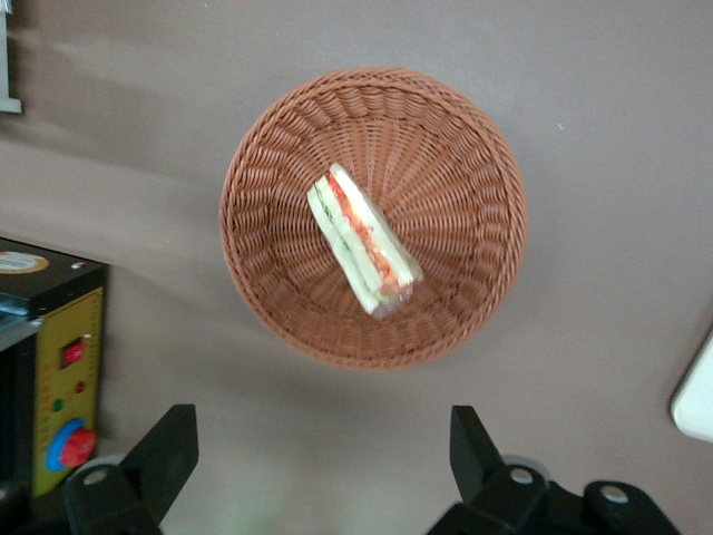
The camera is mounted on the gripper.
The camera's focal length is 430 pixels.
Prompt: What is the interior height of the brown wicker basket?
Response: 0.042 m

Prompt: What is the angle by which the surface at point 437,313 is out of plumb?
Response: 37 degrees

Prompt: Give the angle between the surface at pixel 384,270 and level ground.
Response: 42 degrees

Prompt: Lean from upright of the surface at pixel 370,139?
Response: 80 degrees

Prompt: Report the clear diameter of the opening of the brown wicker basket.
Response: 0.276 m

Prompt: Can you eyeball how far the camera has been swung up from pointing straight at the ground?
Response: 17 degrees

